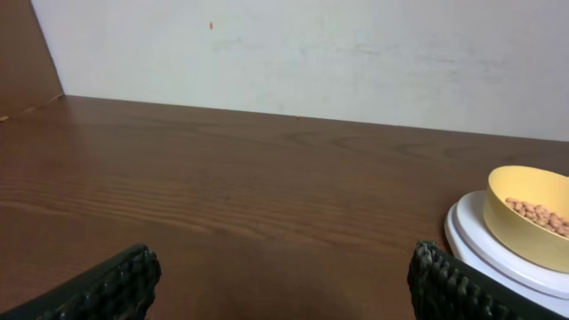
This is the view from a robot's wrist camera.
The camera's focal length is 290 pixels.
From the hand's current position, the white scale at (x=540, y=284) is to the right.
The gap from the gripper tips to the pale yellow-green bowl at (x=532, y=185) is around 36.2 cm.
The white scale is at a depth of 25.4 cm.
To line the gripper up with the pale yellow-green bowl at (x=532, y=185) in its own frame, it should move 27.9 cm right and 9.6 cm down.
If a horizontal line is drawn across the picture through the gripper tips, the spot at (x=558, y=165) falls above it.
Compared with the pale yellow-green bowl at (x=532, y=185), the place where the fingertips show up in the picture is lower.
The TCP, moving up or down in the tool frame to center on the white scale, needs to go 13.8 cm down.
